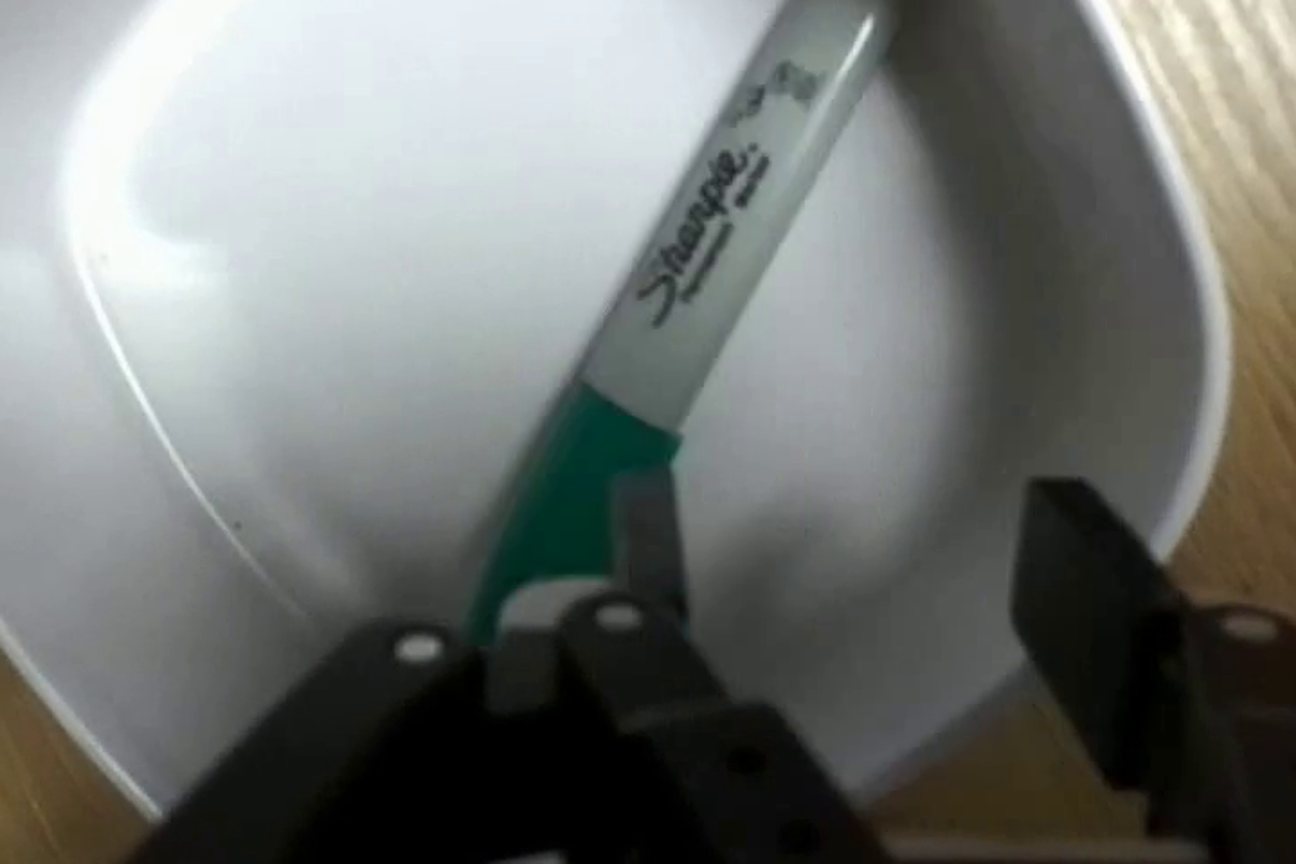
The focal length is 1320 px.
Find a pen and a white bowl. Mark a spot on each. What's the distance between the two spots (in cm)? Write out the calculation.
Pen: at (710, 242), depth ≈ 22.1 cm
White bowl: at (323, 197), depth ≈ 24.1 cm
Difference in the image plane ≈ 6.9 cm
Depth difference = 24.1 − 22.1 = 2.0 cm
Straight-line distance = √(difference in the image plane² + depth difference²) = √(6.9² + 2.0²) = 7.2 cm
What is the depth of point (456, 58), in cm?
23.3
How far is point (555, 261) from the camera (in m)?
0.237
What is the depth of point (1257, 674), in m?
0.112
